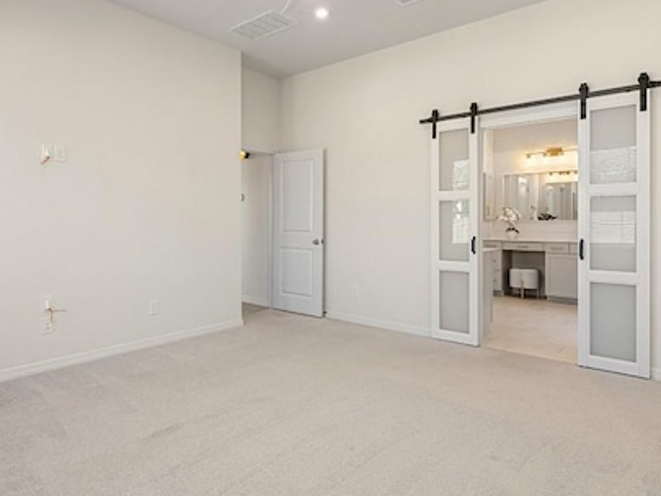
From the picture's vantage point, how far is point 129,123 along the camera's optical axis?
4231 mm

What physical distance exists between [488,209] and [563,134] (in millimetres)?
1609

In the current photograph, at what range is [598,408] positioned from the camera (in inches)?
125

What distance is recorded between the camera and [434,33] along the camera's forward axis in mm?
4837

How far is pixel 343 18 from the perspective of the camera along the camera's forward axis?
4.36 metres

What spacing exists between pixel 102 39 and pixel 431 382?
13.5ft

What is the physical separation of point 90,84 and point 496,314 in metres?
5.56

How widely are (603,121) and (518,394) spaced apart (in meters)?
2.38

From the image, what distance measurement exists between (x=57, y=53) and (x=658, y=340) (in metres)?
5.45

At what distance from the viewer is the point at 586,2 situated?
13.0 feet

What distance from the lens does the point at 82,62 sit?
3858mm

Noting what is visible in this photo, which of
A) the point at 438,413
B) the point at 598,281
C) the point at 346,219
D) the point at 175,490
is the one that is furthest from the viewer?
the point at 346,219

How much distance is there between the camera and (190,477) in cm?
223

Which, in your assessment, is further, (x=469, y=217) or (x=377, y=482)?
(x=469, y=217)

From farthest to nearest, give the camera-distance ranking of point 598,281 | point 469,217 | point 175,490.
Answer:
1. point 469,217
2. point 598,281
3. point 175,490

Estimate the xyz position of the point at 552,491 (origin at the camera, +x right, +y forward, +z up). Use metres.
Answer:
(1.00, 2.19, -1.10)

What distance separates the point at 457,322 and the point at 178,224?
3.09 meters

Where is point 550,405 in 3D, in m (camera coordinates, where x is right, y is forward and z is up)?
(1.47, 3.21, -1.05)

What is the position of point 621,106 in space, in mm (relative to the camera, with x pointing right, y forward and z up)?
(2377, 3842, 1170)

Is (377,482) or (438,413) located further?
(438,413)

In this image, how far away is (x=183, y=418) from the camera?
9.41 ft

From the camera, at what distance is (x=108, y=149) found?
4077 mm

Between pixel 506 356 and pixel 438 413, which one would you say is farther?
pixel 506 356
